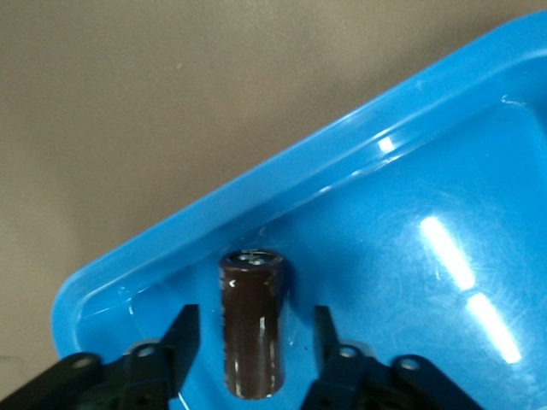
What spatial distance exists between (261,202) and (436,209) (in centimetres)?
7.7

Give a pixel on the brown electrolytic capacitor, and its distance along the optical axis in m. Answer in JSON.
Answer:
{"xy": [252, 299], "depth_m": 0.128}

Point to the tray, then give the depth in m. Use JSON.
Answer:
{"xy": [342, 162], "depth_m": 0.124}

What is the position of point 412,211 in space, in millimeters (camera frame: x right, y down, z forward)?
(60, 1, 145)

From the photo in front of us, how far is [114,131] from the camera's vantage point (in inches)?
6.62

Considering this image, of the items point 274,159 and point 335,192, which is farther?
point 335,192

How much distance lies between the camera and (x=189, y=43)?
0.154 metres

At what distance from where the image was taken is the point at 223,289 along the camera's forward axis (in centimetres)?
13.4

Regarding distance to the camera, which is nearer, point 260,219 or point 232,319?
point 232,319

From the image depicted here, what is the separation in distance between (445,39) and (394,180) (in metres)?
0.061

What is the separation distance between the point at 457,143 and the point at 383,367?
3.72 inches

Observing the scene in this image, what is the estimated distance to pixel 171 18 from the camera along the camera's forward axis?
0.154 meters

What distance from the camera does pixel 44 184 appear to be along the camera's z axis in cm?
18.0

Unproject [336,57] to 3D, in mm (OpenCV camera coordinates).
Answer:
(26, -66, 144)

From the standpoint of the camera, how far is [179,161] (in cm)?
16.4

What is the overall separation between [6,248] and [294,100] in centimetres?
18.5

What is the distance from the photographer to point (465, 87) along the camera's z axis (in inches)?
4.30

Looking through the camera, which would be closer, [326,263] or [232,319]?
[232,319]

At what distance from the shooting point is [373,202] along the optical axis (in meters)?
0.147
